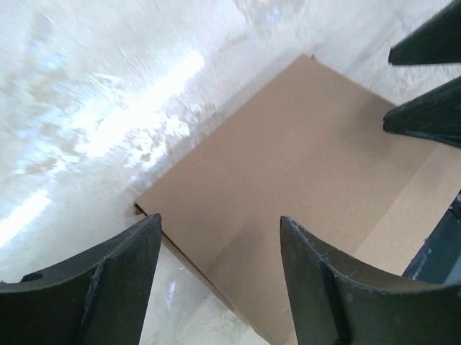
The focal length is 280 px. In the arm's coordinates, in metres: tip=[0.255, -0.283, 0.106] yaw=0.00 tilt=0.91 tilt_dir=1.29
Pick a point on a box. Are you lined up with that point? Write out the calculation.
Box: at (305, 154)
Where the gripper would land, going straight down: (198, 211)
Error right in the image ≈ 0.075 m
Error up in the image ≈ 0.041 m
Image right, in the arm's axes = (cos(yaw), sin(yaw)) = (cos(0.00), sin(0.00)) = (1.000, 0.000)
Image up, in the arm's axes = (-sin(yaw), cos(yaw)) = (0.000, 1.000)
Move = error right · image right + error up · image up = 0.075 · (1.000, 0.000) + 0.041 · (0.000, 1.000) = (0.075, 0.041) m
New position = tip + move = (0.255, -0.283) + (0.075, 0.041) = (0.330, -0.242) m
Length of the move = √(0.075² + 0.041²) = 0.085 m
Lined up (within 0.02 m)? 0.085 ≥ 0.02, so no
